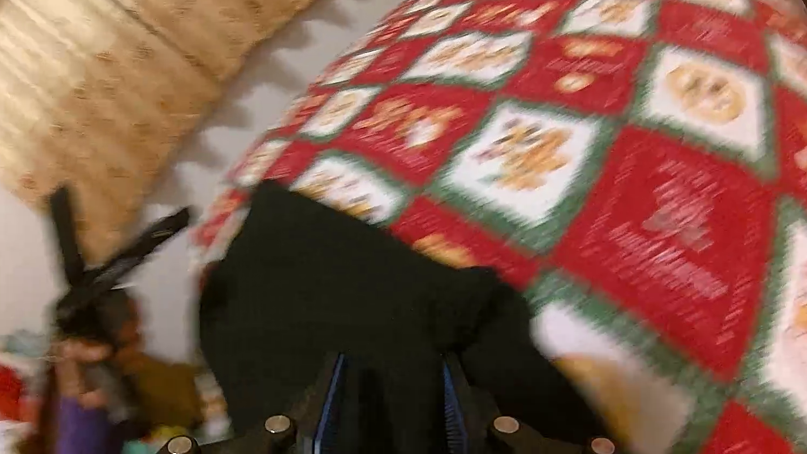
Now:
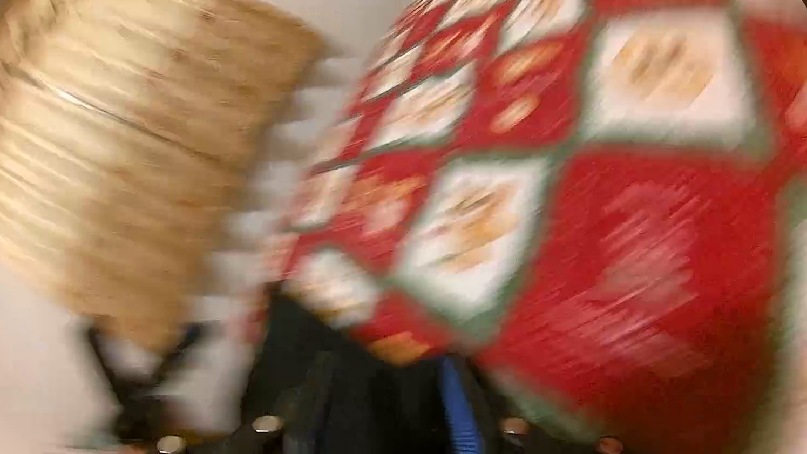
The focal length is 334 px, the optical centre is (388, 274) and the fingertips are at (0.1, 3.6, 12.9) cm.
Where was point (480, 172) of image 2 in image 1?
[534, 117]
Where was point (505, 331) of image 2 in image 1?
[556, 241]
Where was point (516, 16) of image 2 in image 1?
[581, 11]
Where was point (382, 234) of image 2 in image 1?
[413, 150]
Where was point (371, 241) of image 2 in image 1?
[399, 155]
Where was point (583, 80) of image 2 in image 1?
[640, 78]
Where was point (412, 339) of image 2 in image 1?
[449, 242]
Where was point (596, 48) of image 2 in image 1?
[654, 60]
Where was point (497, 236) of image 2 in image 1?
[550, 168]
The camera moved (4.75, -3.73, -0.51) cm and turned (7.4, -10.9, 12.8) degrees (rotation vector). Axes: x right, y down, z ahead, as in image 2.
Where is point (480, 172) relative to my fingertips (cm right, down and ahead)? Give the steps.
In image 1: (534, 117)
Lens distortion: too large to triangulate
Depth by eye ~ 16.5 cm
Right of the camera ~ 4.9 cm
Down from the camera ~ -5.4 cm
Offset = (right, down, depth) - fingertips = (4.9, -5.4, 16.5) - (0.1, 3.6, 12.9) = (4.8, -9.0, 3.6) cm
Is that point where the fingertips would close? no
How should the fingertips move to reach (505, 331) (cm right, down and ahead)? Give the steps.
In image 1: (556, 241)
Lens distortion: too large to triangulate
Depth by eye ~ 11.7 cm
Right of the camera ~ 4.4 cm
Down from the camera ~ 2.1 cm
Offset = (right, down, depth) - fingertips = (4.4, 2.1, 11.7) - (0.1, 3.6, 12.9) = (4.3, -1.5, -1.2) cm
Is that point where the fingertips would close? no
